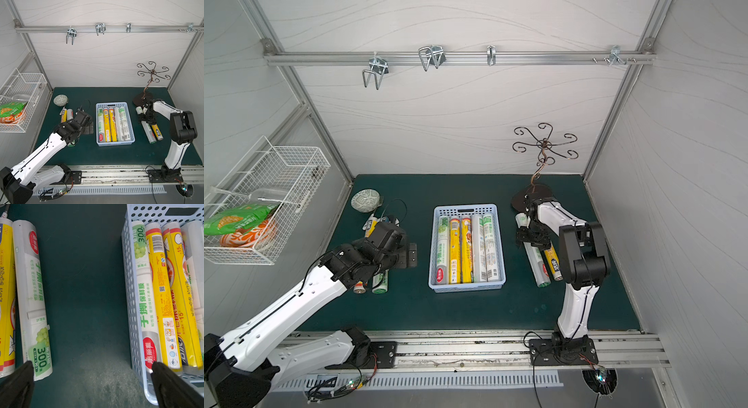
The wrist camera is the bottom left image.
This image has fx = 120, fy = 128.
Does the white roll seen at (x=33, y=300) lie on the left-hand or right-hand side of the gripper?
left
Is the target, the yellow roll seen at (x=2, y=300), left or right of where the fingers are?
left
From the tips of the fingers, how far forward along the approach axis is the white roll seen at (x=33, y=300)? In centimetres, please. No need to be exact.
14 centimeters
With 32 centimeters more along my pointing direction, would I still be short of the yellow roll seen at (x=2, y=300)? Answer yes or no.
no
